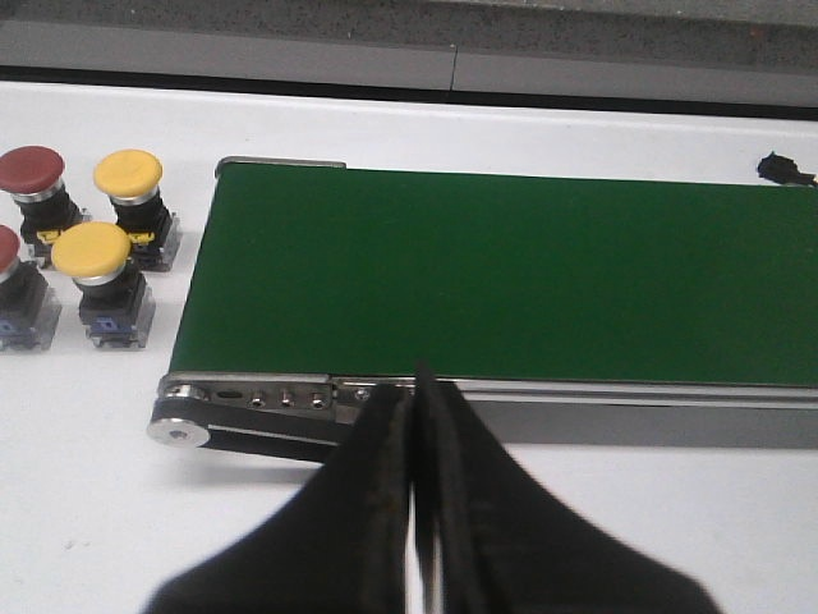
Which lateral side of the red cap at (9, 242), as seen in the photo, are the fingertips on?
right
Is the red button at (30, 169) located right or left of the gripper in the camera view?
left
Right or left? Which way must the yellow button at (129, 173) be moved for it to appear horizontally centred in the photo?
right
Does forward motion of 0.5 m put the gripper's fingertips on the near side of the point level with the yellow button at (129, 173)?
no
